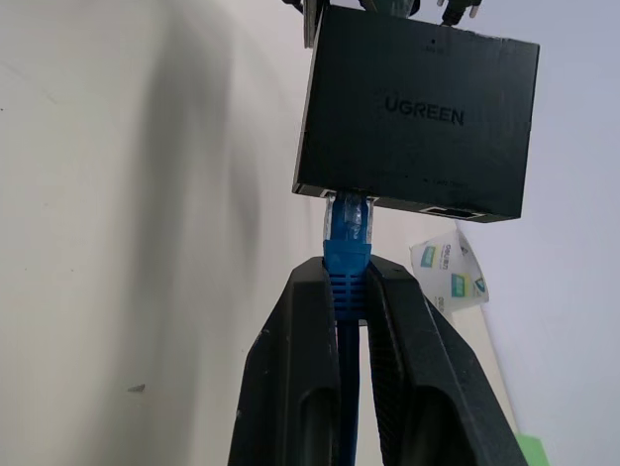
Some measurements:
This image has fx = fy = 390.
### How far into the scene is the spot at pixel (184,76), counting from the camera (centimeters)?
~24 cm.

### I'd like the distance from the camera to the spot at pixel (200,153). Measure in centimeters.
~22 cm.

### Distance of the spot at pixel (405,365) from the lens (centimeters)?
~6 cm.

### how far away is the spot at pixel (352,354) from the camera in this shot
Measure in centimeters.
~9 cm.

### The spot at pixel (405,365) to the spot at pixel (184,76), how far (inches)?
~9 in.

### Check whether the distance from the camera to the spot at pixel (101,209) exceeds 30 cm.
Nope.

